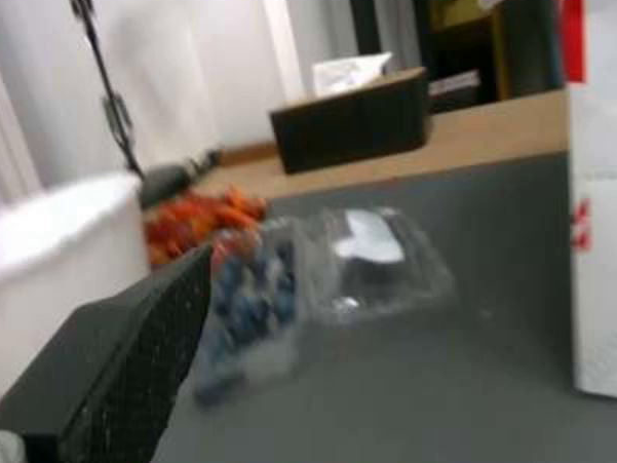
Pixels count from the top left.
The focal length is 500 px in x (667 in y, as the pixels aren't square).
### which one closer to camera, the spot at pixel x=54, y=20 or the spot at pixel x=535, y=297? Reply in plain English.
In the depth comparison of the spot at pixel x=54, y=20 and the spot at pixel x=535, y=297, the closer one is the spot at pixel x=535, y=297.

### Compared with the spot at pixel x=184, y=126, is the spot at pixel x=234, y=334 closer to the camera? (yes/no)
Yes

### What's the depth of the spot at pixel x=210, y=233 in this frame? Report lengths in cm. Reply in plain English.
In this image, the depth of the spot at pixel x=210, y=233 is roughly 60.9 cm.

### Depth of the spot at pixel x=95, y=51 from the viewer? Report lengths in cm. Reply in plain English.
The spot at pixel x=95, y=51 has a depth from the camera of 96.7 cm.

